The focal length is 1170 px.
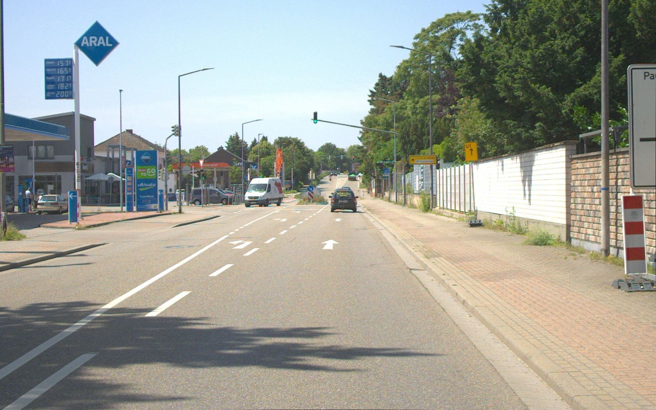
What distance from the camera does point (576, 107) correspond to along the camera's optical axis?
2822 centimetres

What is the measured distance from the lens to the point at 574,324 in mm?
12229

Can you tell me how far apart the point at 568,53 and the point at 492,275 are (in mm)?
11787

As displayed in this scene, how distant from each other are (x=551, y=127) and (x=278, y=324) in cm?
1714

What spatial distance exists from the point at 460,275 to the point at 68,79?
37.9 metres

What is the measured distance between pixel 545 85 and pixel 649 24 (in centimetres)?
286

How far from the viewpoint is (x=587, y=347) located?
10.6 m

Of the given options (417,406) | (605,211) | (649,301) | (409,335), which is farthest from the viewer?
(605,211)

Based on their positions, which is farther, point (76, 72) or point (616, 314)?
point (76, 72)

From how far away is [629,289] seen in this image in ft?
50.4

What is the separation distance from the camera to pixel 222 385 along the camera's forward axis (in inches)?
349

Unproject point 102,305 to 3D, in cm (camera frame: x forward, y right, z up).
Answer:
(1510, -288, -134)

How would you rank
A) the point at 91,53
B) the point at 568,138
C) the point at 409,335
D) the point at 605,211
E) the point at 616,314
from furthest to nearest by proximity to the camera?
1. the point at 91,53
2. the point at 568,138
3. the point at 605,211
4. the point at 616,314
5. the point at 409,335

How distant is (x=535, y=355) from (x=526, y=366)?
0.67 ft

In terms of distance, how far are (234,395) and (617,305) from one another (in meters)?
6.88

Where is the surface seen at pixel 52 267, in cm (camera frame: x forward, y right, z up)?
(2432, -567, -137)

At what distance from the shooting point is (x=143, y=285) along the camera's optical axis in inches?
717

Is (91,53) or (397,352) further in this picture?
(91,53)

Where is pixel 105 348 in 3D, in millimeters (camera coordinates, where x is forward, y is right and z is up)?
(10879, -2050, -1363)

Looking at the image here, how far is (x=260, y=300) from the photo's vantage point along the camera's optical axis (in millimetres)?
15541

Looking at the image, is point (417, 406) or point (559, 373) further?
point (559, 373)

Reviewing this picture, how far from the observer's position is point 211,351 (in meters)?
10.8

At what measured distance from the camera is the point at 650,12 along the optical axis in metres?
28.0
